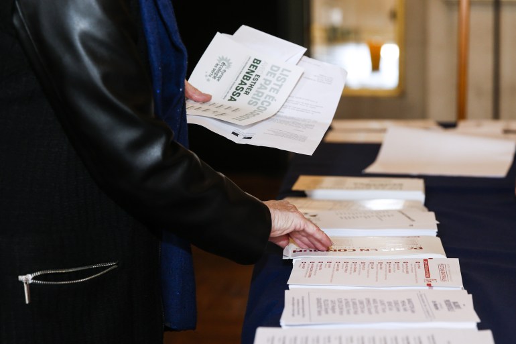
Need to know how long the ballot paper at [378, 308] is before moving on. 8.5 inches
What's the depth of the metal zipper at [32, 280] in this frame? 44.2 inches
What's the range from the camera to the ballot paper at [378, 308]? 43.9 inches
